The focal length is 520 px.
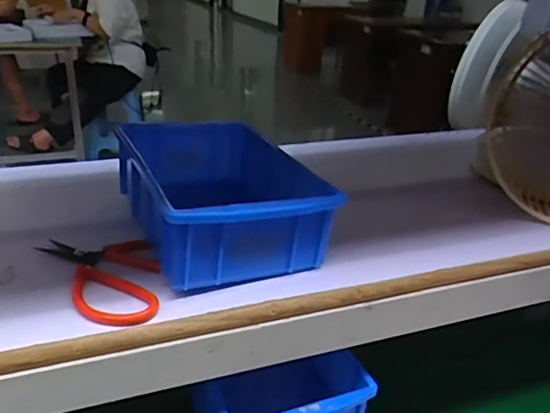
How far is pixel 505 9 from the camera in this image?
1.008 m

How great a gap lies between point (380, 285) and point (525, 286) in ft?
0.493

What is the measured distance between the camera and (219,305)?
0.512 metres

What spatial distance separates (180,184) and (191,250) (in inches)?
7.71

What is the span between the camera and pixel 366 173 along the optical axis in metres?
0.878

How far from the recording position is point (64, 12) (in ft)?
8.577

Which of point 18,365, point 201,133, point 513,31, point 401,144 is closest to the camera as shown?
point 18,365

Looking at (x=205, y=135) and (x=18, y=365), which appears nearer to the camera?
(x=18, y=365)

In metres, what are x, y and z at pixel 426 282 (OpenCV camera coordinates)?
(0.119, 0.060, 0.408)

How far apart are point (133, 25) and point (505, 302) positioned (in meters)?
2.609

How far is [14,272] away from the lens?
1.234 feet

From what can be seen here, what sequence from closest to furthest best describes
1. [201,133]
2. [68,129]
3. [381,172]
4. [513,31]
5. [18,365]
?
[18,365], [201,133], [381,172], [513,31], [68,129]

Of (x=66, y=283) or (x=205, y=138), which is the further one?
(x=205, y=138)

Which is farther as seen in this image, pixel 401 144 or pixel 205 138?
pixel 401 144

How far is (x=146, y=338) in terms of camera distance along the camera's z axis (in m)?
0.333

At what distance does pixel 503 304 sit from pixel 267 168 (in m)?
0.240

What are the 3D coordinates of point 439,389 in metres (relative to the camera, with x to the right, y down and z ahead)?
(0.177, 0.196, 0.556)

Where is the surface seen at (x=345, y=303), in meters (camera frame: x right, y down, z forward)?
(0.052, 0.072, 0.385)

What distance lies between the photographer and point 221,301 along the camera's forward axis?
20.06 inches

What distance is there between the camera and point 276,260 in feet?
1.241

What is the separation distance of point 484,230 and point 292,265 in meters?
0.194

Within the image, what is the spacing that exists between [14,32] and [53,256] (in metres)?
2.527

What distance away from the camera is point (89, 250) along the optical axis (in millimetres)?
400
